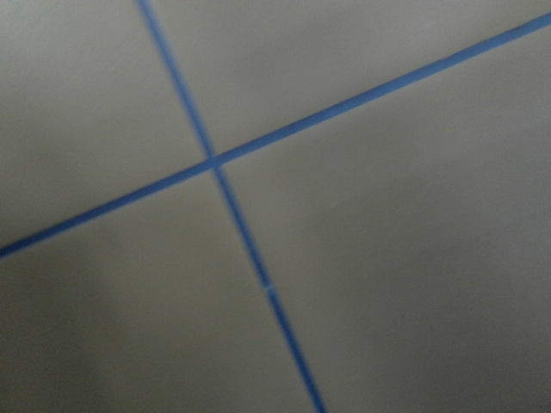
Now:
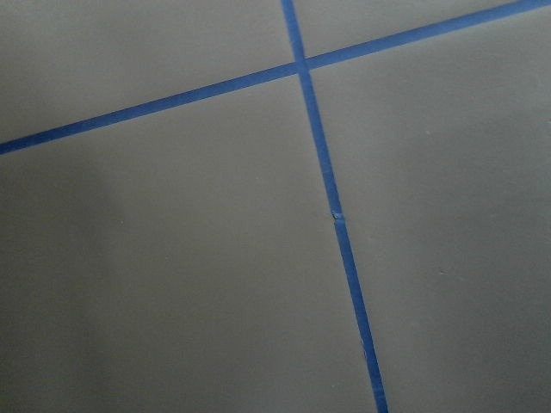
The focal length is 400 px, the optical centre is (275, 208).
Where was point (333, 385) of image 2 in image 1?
out of view
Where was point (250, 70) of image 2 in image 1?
[171, 174]
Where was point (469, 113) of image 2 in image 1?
[366, 180]
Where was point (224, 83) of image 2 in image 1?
[150, 188]
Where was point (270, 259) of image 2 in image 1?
[217, 335]
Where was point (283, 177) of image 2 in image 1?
[215, 261]
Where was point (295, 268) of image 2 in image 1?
[240, 340]
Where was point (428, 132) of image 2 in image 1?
[333, 203]
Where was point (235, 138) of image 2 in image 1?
[168, 233]
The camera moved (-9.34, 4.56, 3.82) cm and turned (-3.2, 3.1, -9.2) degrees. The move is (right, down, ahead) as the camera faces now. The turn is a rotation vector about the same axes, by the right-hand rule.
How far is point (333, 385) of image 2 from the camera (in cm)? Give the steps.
Match in image 1: out of view, so can't triangulate
Depth by eye ~ 37.3 cm
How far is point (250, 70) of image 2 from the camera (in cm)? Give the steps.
Match in image 1: (171, 174)
Lens distortion: small
Without the rotation = (171, 174) rotated by (3.2, -3.1, 9.2) degrees = (156, 132)
Shift in x = 156 - 250 = -94 px
Pixels from centre = 156 - 275 = -119 px
Depth = (focal length * move right - pixels from centre * move ahead) / shift = (400 * (-9.34) - (-119) * 3.82) / (-94) = (-3736 - (-454.58)) / (-94) = -3281.42 / (-94) = 34.9 cm
